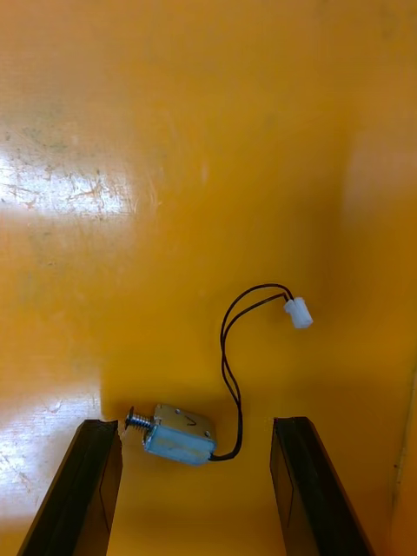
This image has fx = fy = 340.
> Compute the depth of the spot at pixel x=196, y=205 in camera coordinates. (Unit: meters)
Looks like 0.099 m.
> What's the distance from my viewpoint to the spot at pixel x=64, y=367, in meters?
Looks like 0.106 m.
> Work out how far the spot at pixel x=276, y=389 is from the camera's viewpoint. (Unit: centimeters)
The depth is 11.5 cm.
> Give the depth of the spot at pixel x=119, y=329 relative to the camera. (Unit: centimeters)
The camera is 10.5 cm from the spot at pixel x=119, y=329.
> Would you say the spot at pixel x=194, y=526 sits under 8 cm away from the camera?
nope
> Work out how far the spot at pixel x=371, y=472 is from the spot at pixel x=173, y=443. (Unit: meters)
It's about 0.080 m.
